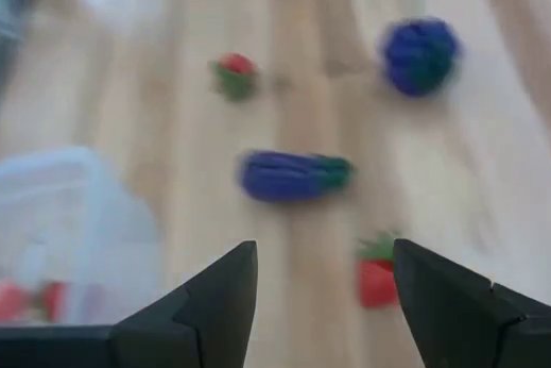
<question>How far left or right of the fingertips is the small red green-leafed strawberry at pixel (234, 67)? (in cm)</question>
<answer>Left: 5.7 centimetres.</answer>
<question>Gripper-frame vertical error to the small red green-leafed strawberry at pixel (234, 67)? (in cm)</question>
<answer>Up: 5.3 centimetres.</answer>
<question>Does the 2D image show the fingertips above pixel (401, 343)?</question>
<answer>Yes.</answer>
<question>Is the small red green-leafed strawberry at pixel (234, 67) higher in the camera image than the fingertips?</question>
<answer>Yes.</answer>
